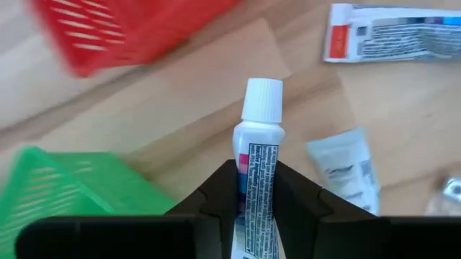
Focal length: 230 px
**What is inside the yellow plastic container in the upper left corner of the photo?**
The plastic container in the upper left corner is red, not yellow.

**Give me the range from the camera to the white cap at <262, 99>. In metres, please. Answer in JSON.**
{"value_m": 0.095}

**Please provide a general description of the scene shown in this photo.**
A white tube with a white cap is positioned between two black gripper fingers above a wooden surface. A red plastic container and a green plastic container are on the left side. Another tube, a small whitish packet and a partly visible shiny object are on the right side.

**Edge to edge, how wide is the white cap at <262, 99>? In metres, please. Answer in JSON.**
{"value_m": 0.016}

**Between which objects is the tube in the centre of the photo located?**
Between the two black gripper fingers.

